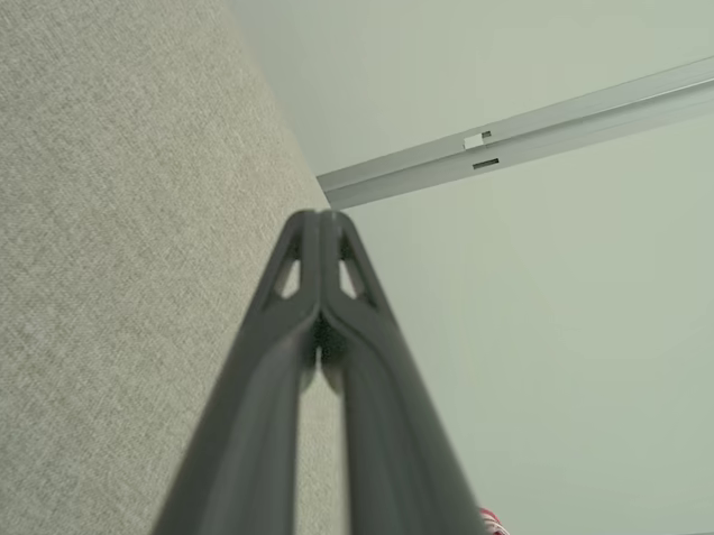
When you look at this photo, can you tell me which of the two, the surface at [20, 288] or the surface at [563, 515], is positioned farther away from the camera that took it? -> the surface at [563, 515]
What's the camera depth reading for the surface at [694, 396]? Measure in m. -> approx. 1.015 metres
what is distance between the surface at [578, 18] and the surface at [694, 396]
Measure in m. -> approx. 0.712 metres
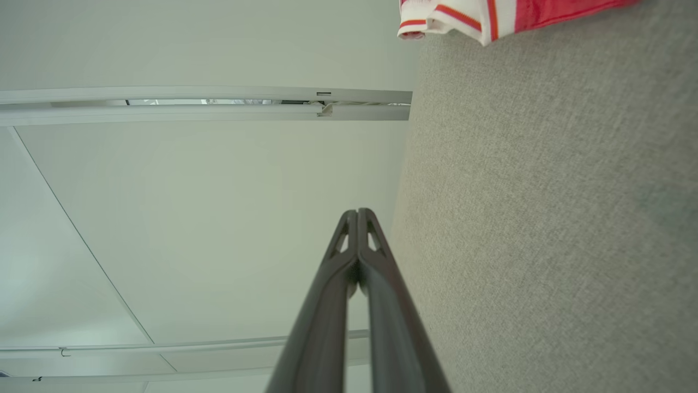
When you look at this photo, can you tell me which of the two, the surface at [196, 341] or the surface at [65, 116], is positioned farther away from the camera that took it? -> the surface at [196, 341]
What's the camera depth reading for the surface at [632, 41]? Measure in m. -> approx. 0.102 metres
what is distance between the surface at [174, 197] and the surface at [581, 106]
Measure in m. -> approx. 0.868 metres
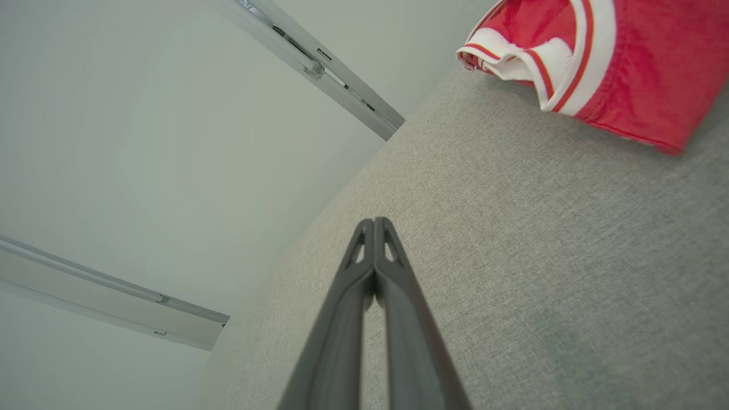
When you look at this photo, can you tell me which of the two, the surface at [132, 306] or the surface at [357, 301], is positioned farther away from the camera that took it? -> the surface at [132, 306]
What's the camera depth reading for the surface at [306, 58]? Measure in m. -> approx. 0.606 metres
what is distance between the surface at [253, 168] and the surface at [496, 82]
Measure in m. -> approx. 0.644 metres
